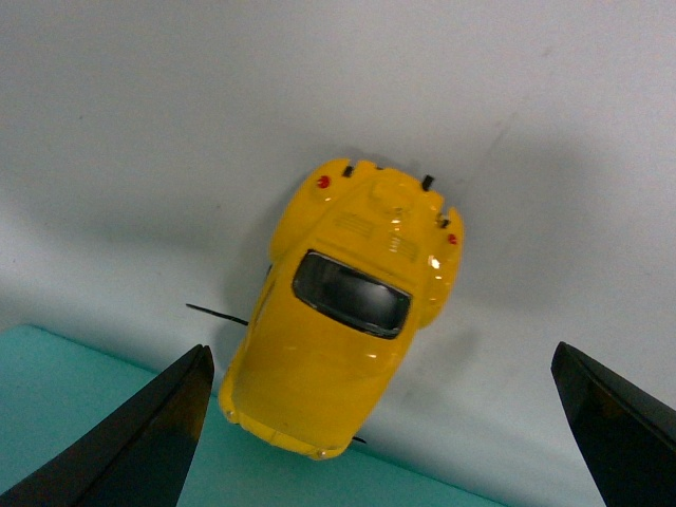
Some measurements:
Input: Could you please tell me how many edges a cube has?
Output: Twelve edges
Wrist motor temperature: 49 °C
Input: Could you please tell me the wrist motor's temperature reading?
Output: 49 °C
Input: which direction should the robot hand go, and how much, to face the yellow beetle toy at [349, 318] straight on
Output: left 6 mm, up 13 mm
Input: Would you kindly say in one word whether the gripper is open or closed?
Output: Open
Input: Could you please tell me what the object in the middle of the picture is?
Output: It is a yellow toy car shaped like a Beetle.
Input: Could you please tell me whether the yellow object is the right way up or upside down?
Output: Right way up
